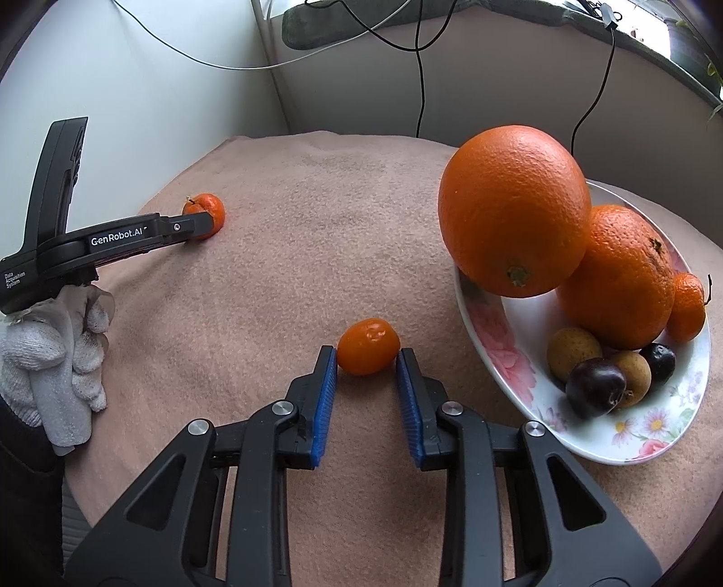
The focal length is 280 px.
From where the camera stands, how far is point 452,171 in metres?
0.09

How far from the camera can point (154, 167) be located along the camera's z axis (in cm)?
26.4

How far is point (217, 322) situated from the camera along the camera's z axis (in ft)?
0.51

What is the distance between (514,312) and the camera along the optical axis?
11.9cm

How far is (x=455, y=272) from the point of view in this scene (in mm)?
115

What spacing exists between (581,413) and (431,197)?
17.1 cm

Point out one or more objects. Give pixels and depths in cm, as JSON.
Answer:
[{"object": "kumquat", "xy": [367, 344], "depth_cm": 11.6}]

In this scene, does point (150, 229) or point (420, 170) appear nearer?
point (150, 229)

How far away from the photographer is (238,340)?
14.7 centimetres

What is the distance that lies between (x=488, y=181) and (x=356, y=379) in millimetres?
100

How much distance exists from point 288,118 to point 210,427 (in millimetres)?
545

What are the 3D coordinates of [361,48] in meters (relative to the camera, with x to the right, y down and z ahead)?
(-0.002, -0.346, 0.299)

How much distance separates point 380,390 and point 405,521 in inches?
2.42

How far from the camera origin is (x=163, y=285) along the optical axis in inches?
7.31

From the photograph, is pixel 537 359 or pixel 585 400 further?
pixel 537 359

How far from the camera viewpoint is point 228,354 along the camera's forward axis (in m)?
0.14

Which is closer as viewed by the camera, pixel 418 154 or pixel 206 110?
pixel 418 154

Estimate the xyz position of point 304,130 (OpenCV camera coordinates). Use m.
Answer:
(-0.113, -0.297, 0.470)
